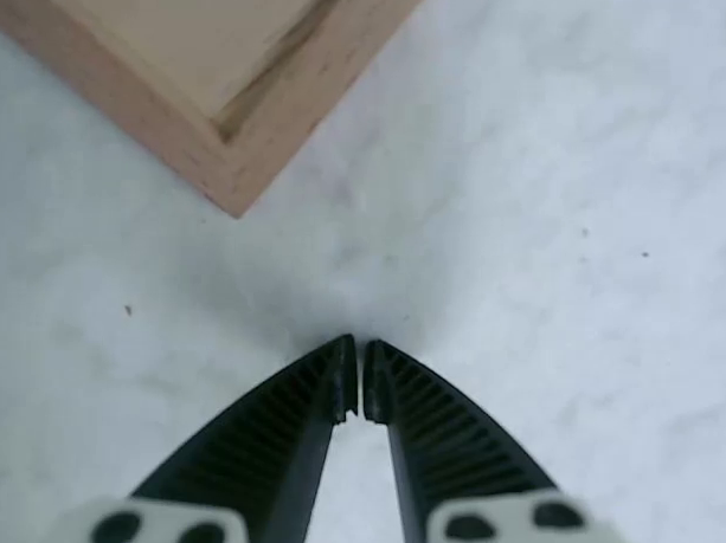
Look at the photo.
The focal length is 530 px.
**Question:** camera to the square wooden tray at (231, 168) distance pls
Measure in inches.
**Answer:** 3.7 in

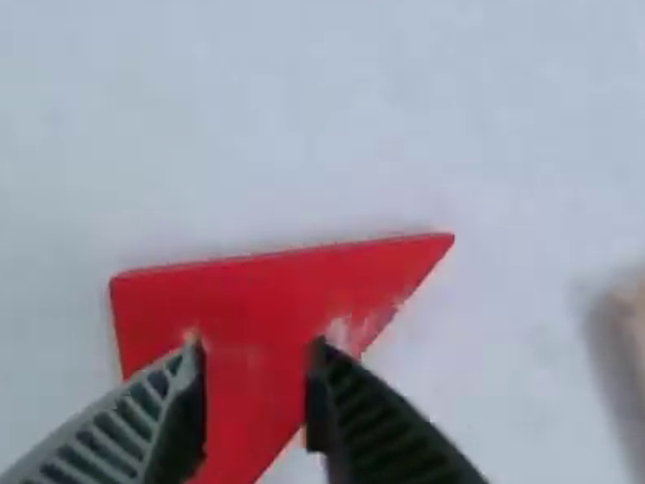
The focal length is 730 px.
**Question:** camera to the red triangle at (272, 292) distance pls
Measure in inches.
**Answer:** 5.8 in

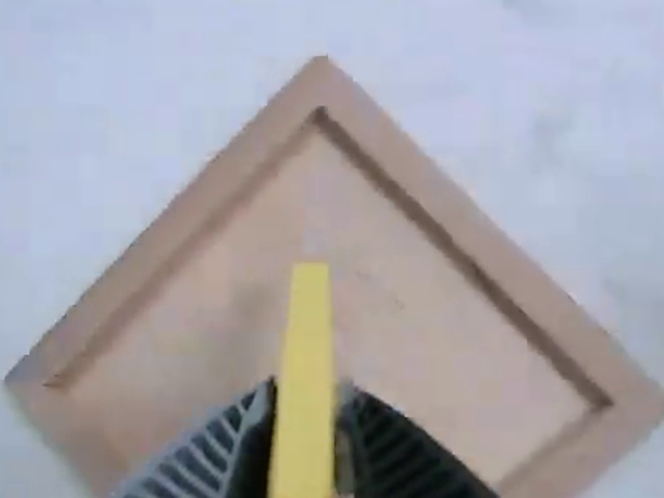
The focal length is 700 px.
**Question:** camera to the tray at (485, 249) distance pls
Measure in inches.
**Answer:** 6.6 in

